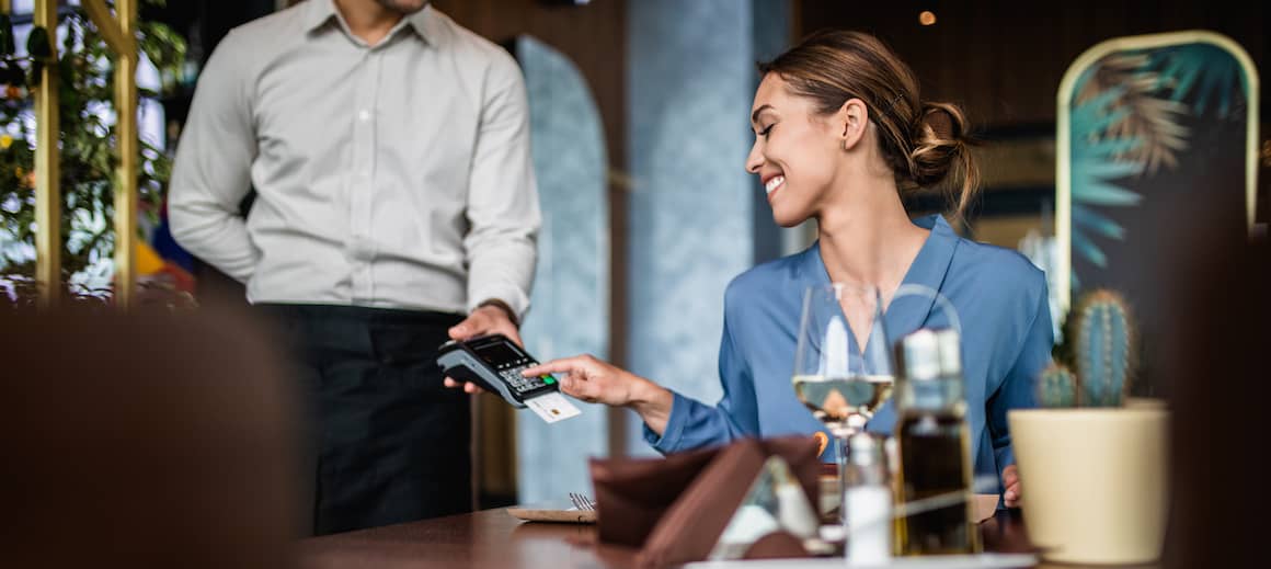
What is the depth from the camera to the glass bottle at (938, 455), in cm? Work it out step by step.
Edges: (925, 328), (940, 555)
Physical size across the view ≈ 15.8 cm
Size in pixels = √((940 − 925)² + (555 − 328)²) = 227 px
Focal length ≈ 1230 px
Depth = focal length × physical size ÷ size in pixels = 1230 × 15.8 ÷ 227 = 85.6 cm
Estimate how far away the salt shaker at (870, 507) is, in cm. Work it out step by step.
Edges: (867, 432), (867, 566)
Physical size across the view ≈ 8.7 cm
Size in pixels = 566 − 432 = 134 px
Depth = focal length × physical size ÷ size in pixels = 1230 × 8.7 ÷ 134 = 79.9 cm
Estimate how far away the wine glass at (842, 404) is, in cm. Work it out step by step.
Edges: (842, 284), (842, 500)
Physical size across the view ≈ 17.8 cm
Size in pixels = 500 − 284 = 216 px
Depth = focal length × physical size ÷ size in pixels = 1230 × 17.8 ÷ 216 = 101.4 cm
